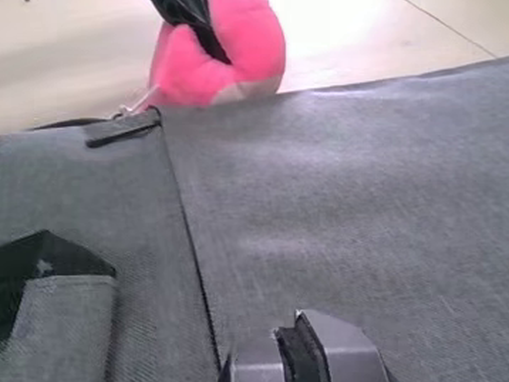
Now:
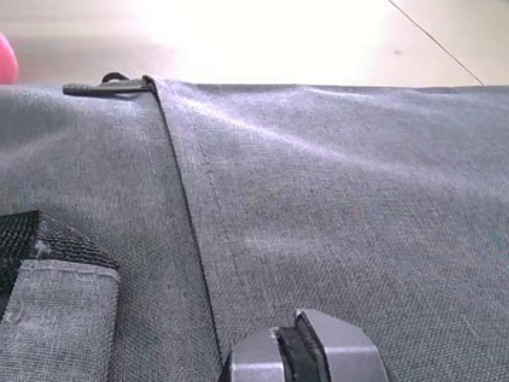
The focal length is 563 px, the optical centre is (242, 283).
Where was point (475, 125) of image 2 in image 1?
[480, 98]
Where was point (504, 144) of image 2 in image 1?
out of view
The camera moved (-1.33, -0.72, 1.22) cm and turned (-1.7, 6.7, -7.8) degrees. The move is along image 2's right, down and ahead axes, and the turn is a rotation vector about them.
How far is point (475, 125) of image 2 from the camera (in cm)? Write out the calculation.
Same point in image 1: (480, 98)
Lens distortion: small
With the camera's turn undone = (480, 98) rotated by (1.7, -6.7, 7.8) degrees = (430, 116)
Parallax in x = 430 − 475 = -45 px
Pixels from centre = 430 − 242 = 188 px
Depth = (focal length × move right − pixels from centre × move ahead) ÷ parallax = (563 × (-1.33) − 188 × 1.22) ÷ (-45) = (-748.79 − 229.36) ÷ (-45) = -978.15 ÷ (-45) = 21.7 cm
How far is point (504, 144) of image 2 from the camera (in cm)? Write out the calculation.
Same point in image 1: out of view, so can't triangulate
Estimated depth ≈ 20.6 cm
